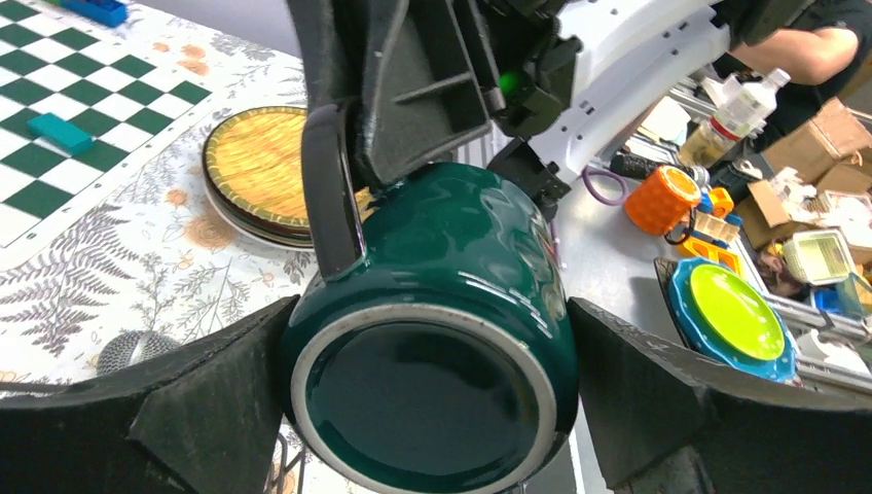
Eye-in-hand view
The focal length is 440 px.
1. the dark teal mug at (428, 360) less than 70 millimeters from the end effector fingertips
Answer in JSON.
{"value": true}
